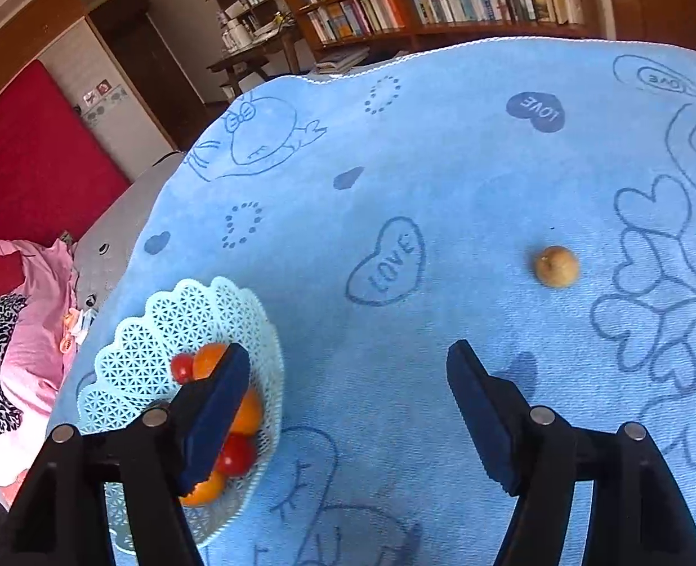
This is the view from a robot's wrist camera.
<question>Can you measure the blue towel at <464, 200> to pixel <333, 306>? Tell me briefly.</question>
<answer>Around 5.3 in, point to point.</answer>
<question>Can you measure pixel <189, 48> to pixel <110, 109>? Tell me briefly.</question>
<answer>Around 72.3 in, point to point.</answer>
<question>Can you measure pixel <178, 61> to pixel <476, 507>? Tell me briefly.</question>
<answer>Around 247.6 in, point to point.</answer>
